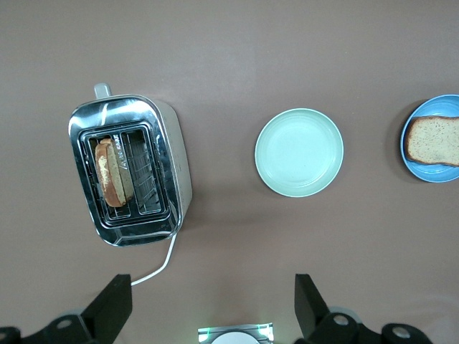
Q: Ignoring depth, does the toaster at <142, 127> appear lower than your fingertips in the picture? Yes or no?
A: No
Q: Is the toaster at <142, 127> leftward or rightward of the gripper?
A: left
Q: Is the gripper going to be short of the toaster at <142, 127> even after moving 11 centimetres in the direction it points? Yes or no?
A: Yes
